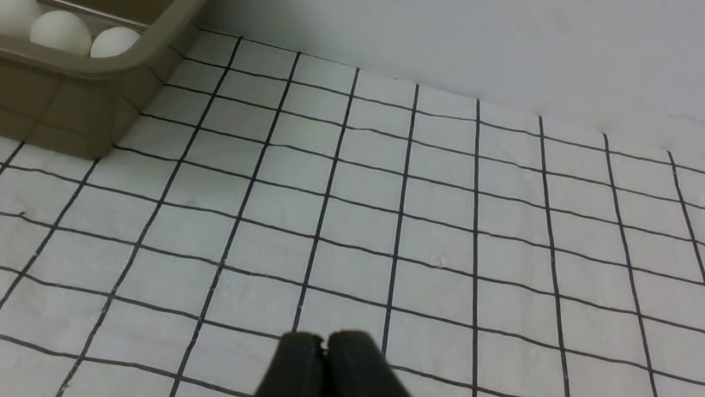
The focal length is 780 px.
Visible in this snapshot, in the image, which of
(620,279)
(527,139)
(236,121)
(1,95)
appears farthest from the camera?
(527,139)

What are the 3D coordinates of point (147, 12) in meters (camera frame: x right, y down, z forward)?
(-0.157, -0.143, 0.588)

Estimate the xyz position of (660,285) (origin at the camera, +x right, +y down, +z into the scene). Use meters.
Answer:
(0.187, 0.053, 0.491)

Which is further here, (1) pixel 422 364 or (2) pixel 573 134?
(2) pixel 573 134

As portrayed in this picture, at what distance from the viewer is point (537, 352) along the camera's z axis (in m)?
0.43

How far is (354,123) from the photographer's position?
0.56 metres

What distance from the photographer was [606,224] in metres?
0.53

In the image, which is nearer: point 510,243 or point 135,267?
point 135,267

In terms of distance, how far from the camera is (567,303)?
46.3cm

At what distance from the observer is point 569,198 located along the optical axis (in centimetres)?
53.9

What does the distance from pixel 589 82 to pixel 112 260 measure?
36.6 centimetres

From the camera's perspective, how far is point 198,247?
43.5 cm

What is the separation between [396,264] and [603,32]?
0.23 meters

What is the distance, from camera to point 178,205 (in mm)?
457

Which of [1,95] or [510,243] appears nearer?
[1,95]

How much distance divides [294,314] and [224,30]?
0.29m

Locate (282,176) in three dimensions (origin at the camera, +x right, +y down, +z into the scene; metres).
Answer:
(-0.045, -0.014, 0.497)

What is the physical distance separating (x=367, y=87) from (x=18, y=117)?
10.11 inches

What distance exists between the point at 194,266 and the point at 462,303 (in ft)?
0.50

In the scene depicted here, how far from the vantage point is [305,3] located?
1.918 feet

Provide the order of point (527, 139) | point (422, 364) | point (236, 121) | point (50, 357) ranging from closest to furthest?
point (50, 357)
point (422, 364)
point (236, 121)
point (527, 139)

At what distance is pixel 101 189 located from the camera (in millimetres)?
454

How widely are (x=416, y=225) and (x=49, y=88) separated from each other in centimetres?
23.1
